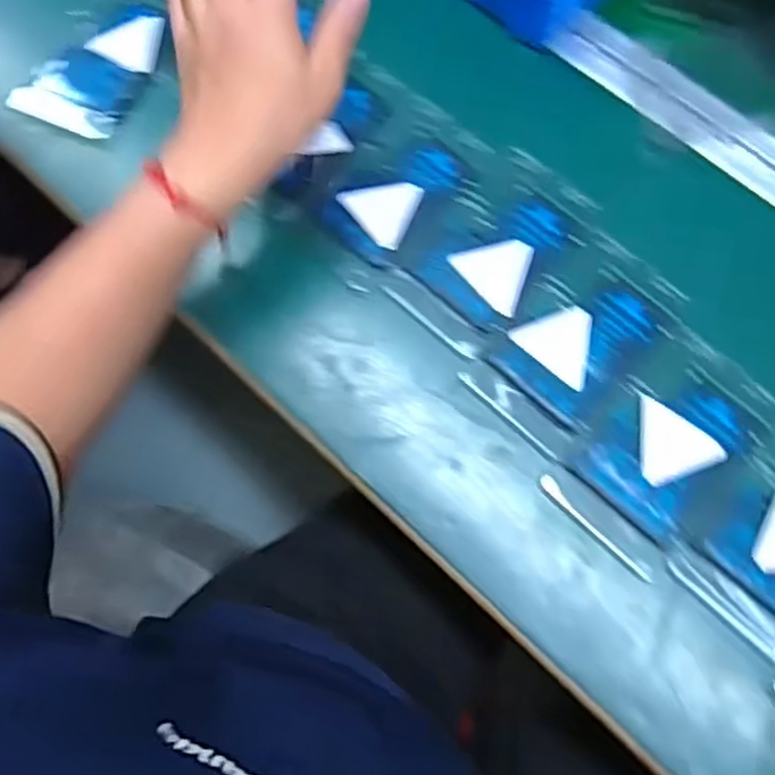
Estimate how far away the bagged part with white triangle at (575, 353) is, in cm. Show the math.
Edges: (632, 284), (530, 401)
Real size ≈ 9.2 cm
Size in the image = √((632 − 530)² + (401 − 284)²) = 155 px
Focal length ≈ 750 px
Distance from the camera = focal length × real size / size in the image = 750 × 9.2 / 155 = 44.5 cm
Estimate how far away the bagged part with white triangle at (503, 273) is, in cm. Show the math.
Edges: (540, 198), (456, 314)
Real size ≈ 8.8 cm
Size in the image = √((540 − 456)² + (314 − 198)²) = 143 px
Distance from the camera = focal length × real size / size in the image = 750 × 8.8 / 143 = 46.2 cm
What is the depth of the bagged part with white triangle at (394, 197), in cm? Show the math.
Edges: (440, 145), (345, 246)
Real size ≈ 8.9 cm
Size in the image = √((440 − 345)² + (246 − 145)²) = 139 px
Distance from the camera = focal length × real size / size in the image = 750 × 8.9 / 139 = 48.0 cm
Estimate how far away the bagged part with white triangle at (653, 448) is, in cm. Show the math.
Edges: (721, 384), (613, 509)
Real size ≈ 9.3 cm
Size in the image = √((721 − 613)² + (509 − 384)²) = 165 px
Distance from the camera = focal length × real size / size in the image = 750 × 9.3 / 165 = 42.3 cm
